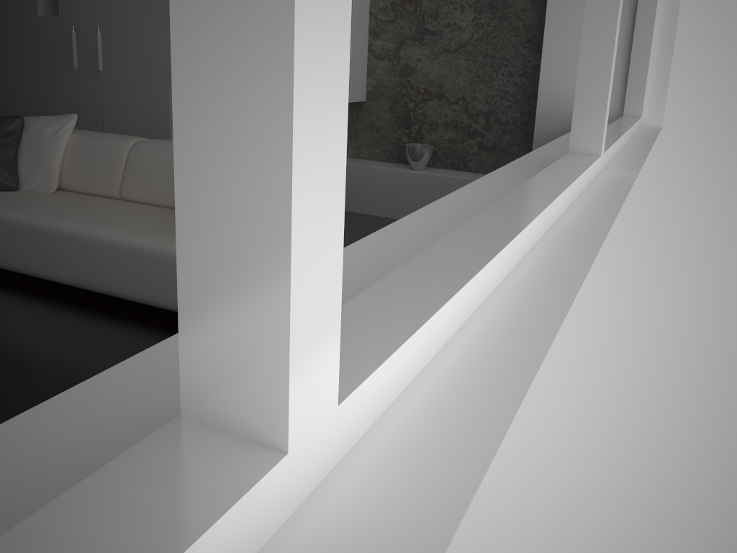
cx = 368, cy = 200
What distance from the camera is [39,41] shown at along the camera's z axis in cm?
641

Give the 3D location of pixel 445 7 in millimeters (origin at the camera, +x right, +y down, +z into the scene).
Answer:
(581, -1449, 4763)

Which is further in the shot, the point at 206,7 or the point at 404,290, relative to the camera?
the point at 404,290

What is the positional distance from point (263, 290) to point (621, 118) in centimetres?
375

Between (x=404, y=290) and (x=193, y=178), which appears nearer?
(x=193, y=178)

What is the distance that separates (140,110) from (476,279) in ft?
18.4

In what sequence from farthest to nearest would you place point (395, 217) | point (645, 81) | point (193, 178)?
point (395, 217), point (645, 81), point (193, 178)

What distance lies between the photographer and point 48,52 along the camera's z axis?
638 centimetres

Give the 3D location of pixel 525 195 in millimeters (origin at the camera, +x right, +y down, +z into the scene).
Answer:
(370, -12, 1498)

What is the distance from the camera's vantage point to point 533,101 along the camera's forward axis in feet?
15.1

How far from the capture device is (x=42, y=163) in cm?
375

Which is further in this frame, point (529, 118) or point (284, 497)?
point (529, 118)

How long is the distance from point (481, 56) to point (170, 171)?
8.05 ft

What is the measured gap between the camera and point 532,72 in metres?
4.56

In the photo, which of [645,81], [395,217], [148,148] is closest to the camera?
[148,148]

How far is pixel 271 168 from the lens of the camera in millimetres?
455

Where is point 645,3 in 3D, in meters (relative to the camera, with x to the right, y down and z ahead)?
(1.69, -1.20, 3.86)

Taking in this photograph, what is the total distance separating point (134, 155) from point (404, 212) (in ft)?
6.89

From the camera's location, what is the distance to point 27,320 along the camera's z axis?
2.88 m

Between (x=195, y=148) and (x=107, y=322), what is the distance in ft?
8.85

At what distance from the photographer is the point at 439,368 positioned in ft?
2.53

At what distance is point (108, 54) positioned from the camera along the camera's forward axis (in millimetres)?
6015

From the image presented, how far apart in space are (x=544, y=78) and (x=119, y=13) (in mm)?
3936
